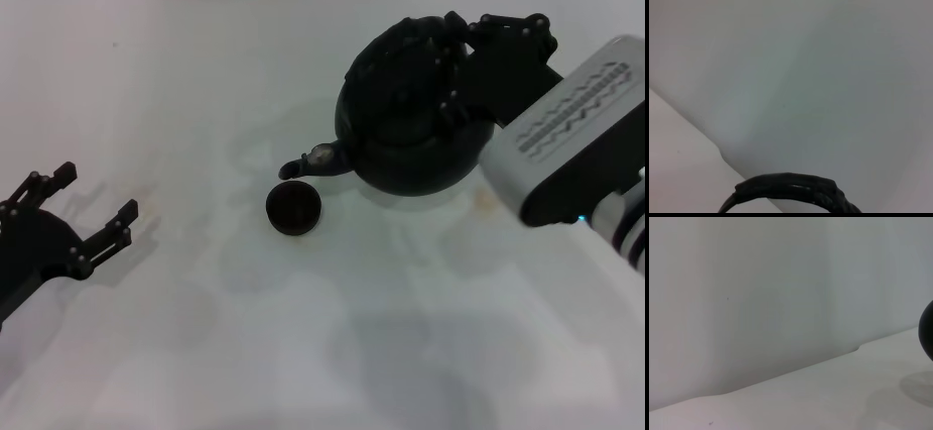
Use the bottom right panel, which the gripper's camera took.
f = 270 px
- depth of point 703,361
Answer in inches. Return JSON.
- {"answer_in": 18.4}
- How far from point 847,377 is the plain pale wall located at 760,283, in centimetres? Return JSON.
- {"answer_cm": 23.5}
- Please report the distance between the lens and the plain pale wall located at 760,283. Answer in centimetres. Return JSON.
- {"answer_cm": 49.8}
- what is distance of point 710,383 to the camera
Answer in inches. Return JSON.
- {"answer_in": 18.9}
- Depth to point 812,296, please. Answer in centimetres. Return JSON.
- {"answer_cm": 57.2}
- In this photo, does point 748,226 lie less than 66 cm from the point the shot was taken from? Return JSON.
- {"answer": true}
